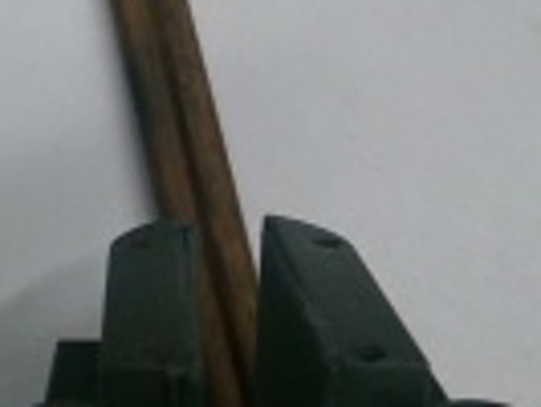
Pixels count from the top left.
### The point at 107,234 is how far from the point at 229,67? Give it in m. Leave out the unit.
0.042

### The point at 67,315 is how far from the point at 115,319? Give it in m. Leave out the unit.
0.048

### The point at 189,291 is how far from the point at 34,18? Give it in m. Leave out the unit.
0.085

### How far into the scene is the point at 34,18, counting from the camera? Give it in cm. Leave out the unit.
15.4

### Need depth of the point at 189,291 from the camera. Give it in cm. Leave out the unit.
8.8

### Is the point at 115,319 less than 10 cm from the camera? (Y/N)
Y.

